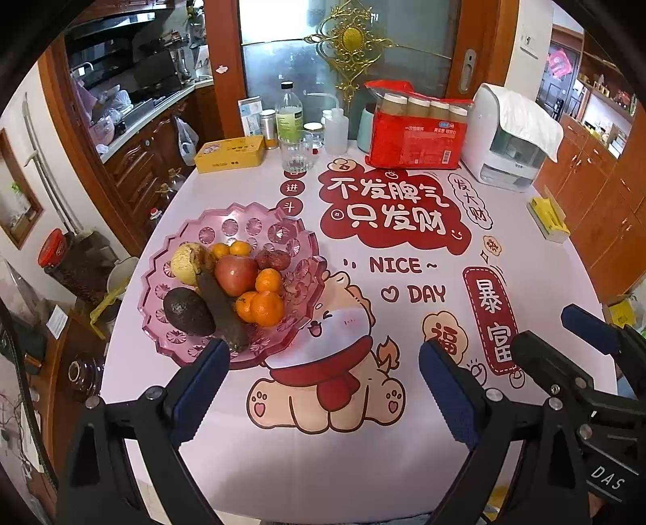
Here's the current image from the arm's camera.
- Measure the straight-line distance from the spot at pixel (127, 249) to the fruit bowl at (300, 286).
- 130.1 cm.
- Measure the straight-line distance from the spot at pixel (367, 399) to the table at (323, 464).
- 10.5 cm.
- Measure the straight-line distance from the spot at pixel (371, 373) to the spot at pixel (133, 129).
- 162.1 cm.
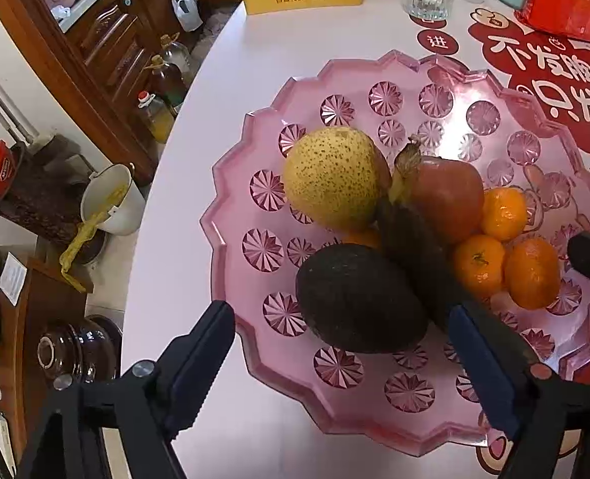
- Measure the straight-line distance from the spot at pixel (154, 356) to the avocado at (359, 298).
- 18.1 cm.
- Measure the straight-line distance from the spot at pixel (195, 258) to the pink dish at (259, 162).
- 9.8 cm.
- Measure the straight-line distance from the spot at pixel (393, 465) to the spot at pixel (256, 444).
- 9.8 cm.
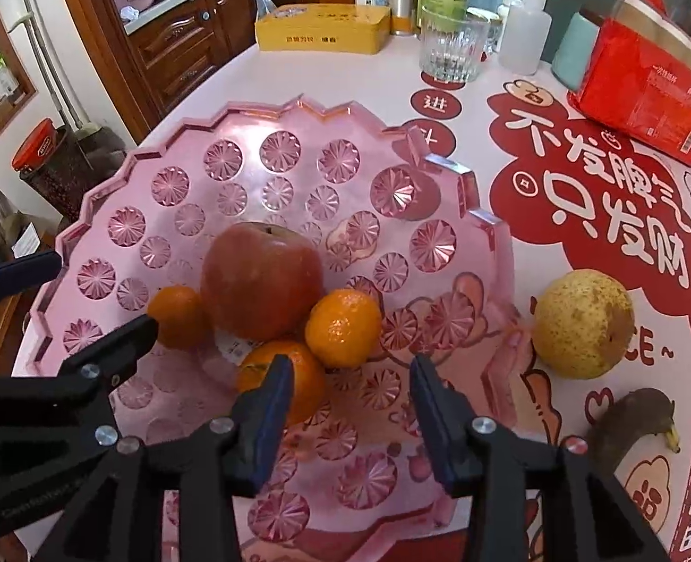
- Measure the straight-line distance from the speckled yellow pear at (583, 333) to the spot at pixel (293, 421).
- 15.7 cm.
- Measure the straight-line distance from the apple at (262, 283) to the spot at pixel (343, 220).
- 8.0 cm.
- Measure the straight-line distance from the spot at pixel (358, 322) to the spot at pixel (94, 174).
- 132.5 cm.
